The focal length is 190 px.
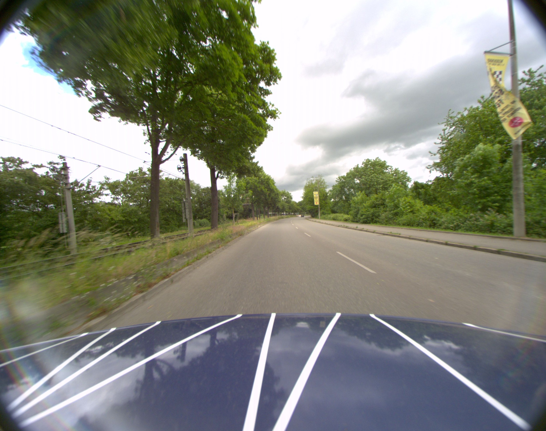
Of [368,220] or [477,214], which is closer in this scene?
[477,214]

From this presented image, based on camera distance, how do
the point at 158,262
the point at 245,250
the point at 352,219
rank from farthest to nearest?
the point at 352,219 > the point at 245,250 > the point at 158,262

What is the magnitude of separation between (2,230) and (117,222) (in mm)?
8033

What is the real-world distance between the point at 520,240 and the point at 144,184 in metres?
33.1

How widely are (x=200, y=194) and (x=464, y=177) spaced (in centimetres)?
5103

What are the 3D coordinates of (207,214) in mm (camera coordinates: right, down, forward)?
(-17787, -889, 51518)

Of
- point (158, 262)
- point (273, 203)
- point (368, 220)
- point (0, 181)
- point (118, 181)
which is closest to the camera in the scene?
point (158, 262)

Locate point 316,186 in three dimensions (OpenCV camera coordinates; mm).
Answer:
(13404, -9947, 60859)

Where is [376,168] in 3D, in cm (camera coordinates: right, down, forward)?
(2471, -1191, 4614)

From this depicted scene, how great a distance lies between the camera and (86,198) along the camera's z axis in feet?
65.2

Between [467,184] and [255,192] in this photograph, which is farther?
[255,192]

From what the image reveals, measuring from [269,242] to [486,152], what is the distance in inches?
580

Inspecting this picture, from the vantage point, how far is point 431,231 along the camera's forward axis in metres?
12.7

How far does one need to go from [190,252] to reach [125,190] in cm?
2558

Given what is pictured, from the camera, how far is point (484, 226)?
10.7 m

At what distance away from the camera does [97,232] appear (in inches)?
898

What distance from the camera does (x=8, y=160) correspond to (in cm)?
1498

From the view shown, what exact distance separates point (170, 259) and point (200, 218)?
51010 mm

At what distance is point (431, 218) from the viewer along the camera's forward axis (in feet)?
47.7

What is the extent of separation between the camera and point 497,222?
10.2 meters

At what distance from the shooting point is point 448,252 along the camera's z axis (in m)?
7.58

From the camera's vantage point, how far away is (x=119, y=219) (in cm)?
2240

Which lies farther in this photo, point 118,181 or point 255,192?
point 255,192
